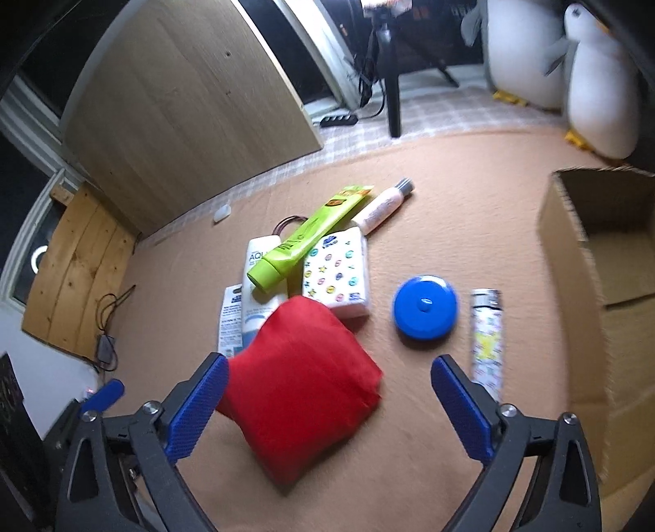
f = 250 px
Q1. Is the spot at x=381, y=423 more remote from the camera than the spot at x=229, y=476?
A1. No.

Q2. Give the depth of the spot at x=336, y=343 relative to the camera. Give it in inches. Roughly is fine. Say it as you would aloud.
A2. Seven inches.

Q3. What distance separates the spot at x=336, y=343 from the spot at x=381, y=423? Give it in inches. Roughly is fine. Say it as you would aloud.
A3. Three inches.

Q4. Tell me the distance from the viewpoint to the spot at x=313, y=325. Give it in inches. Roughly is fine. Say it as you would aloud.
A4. Seven inches.

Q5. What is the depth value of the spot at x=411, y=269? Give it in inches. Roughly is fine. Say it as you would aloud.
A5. Eight inches.

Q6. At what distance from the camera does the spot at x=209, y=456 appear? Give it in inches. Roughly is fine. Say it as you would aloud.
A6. Eight inches.

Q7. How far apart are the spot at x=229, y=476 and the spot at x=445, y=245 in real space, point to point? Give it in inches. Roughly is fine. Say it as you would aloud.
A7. Twelve inches.

